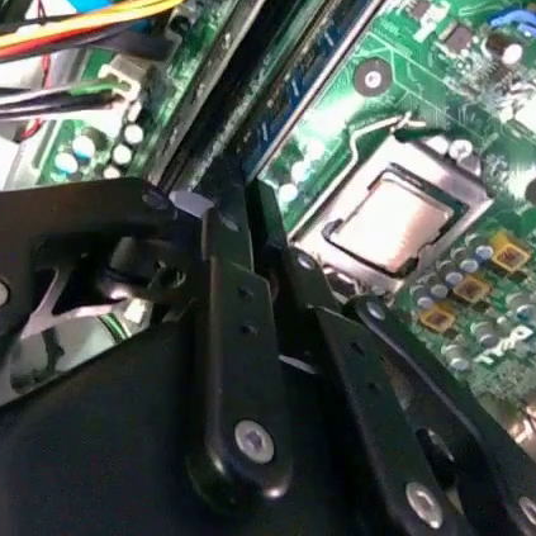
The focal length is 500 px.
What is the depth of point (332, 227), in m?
0.182
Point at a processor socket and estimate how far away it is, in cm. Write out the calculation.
Pixel: (382, 226)
Edge pixels: (337, 269), (447, 160)
Size in pixels = sqrt((447 - 337)^2 + (269 - 160)^2) = 155 px
Real size ≈ 5.5 cm
Distance from the camera = focal length * real size / size in pixels = 500 * 5.5 / 155 = 17.7 cm
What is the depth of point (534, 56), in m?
0.148
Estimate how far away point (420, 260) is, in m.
0.186
